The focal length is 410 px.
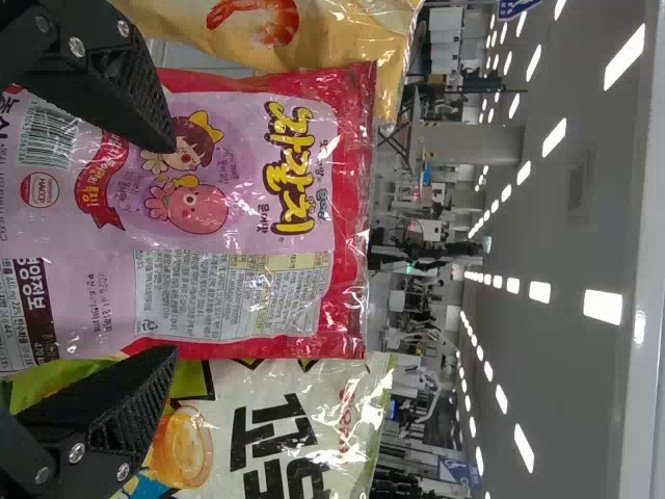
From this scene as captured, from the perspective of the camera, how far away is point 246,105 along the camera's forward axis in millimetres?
205

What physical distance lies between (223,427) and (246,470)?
28 mm

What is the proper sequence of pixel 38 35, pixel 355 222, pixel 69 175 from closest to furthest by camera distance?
pixel 38 35, pixel 69 175, pixel 355 222

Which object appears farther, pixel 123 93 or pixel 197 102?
pixel 197 102

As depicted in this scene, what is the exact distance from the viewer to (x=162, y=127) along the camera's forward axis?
0.145 metres

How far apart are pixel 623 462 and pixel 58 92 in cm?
30.5

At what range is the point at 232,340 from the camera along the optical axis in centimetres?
22.8

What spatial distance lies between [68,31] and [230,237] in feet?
0.364

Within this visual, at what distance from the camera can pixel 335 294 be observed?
0.791 ft

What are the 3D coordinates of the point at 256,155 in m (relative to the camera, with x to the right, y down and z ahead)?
(-0.039, -0.045, 0.199)

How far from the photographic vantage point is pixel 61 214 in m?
0.168

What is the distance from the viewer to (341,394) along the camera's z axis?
257 millimetres

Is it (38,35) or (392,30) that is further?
(392,30)

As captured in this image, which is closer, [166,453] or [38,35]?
[38,35]

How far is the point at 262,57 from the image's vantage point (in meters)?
0.246

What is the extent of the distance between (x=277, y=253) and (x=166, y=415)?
0.362 feet

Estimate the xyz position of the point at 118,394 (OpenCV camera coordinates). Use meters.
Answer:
(-0.068, 0.046, 0.126)

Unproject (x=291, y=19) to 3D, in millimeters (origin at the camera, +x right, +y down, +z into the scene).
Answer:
(-26, -130, 231)

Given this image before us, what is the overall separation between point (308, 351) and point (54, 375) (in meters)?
0.134

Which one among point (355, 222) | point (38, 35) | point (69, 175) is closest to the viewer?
point (38, 35)

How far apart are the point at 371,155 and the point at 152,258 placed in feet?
0.444

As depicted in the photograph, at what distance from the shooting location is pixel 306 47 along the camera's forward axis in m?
0.242

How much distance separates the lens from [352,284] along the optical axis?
0.800ft
